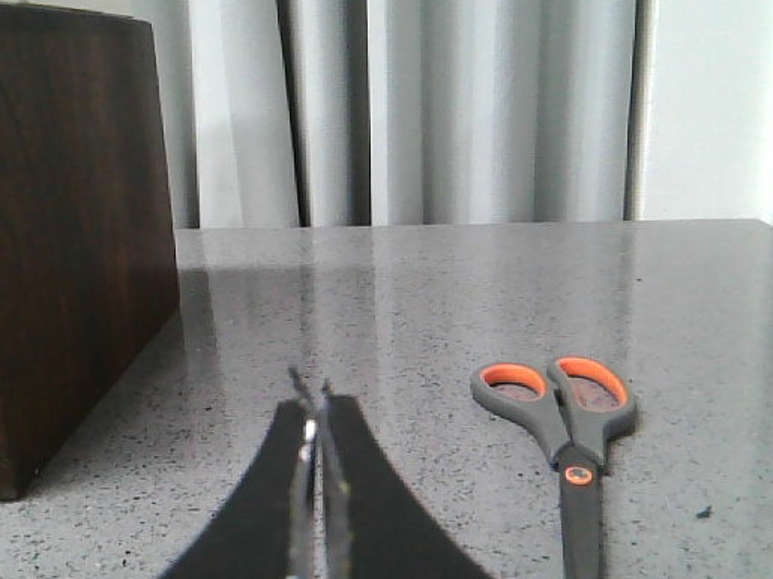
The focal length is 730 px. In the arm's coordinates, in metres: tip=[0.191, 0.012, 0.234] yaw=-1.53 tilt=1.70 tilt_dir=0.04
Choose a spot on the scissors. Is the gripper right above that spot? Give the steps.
Scissors: at (571, 434)
Going straight down, the gripper lands: below the image
Gap right in the image ≈ 0.108 m
Gap up in the image ≈ 0.202 m
Image right, in the arm's axes = (cos(yaw), sin(yaw)) = (cos(-1.53), sin(-1.53)) = (0.041, -0.999)
Image up, in the arm's axes = (-sin(yaw), cos(yaw)) = (0.999, 0.041)
Move = gap right × image right + gap up × image up = 0.108 × (0.041, -0.999) + 0.202 × (0.999, 0.041) = (0.206, -0.100) m
New position = tip + move = (0.191, 0.012) + (0.206, -0.100) = (0.397, -0.088) m
Distance to move = √(0.206² + (-0.100)²) = 0.229 m
Lined up (within 0.02 m)? 0.229 ≥ 0.02, so no
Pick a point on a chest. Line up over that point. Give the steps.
Chest: at (57, 237)
Going straight down, the gripper lands: below the image
Gap right in the image ≈ -0.123 m
Gap up in the image ≈ 0.239 m
Image right, in the arm's axes = (cos(yaw), sin(yaw)) = (cos(-1.53), sin(-1.53)) = (0.041, -0.999)
Image up, in the arm's axes = (-sin(yaw), cos(yaw)) = (0.999, 0.041)
Move = gap right × image right + gap up × image up = -0.123 × (0.041, -0.999) + 0.239 × (0.999, 0.041) = (0.234, 0.133) m
New position = tip + move = (0.191, 0.012) + (0.234, 0.133) = (0.425, 0.145) m
Distance to move = √(0.234² + 0.133²) = 0.269 m
Already lined up (within 0.02 m)? 0.269 ≥ 0.02, so no
